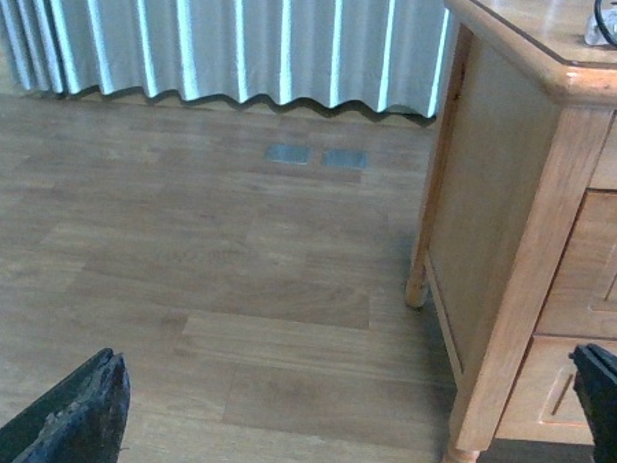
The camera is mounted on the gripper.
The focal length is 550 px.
Q1. Give the 3D distance separating the brown wooden cabinet at (510, 199) and point (536, 240). Give it in cm.
A1. 6

Q2. Give the 3D distance separating point (147, 52) and point (277, 292). Give it in cm.
A2. 130

Q3. Give the 3D distance separating point (87, 439) and point (339, 73). Give it in cm.
A3. 201

Q4. Give the 3D distance separating point (509, 122) and point (609, 91). Give it in cm.
A4. 15

Q5. Need to know how much deeper the brown wooden cabinet at (510, 199) is than point (87, 439). Give it in cm.
A5. 44

Q6. Is point (536, 240) nearer to the camera than point (339, 73), or the other way round?
A6. point (536, 240)

Q7. Which is closest to the camera between point (609, 91) and point (509, 122)?
A7. point (609, 91)

Q8. Compared with point (277, 292), is point (147, 52) farther from the camera?
A8. yes

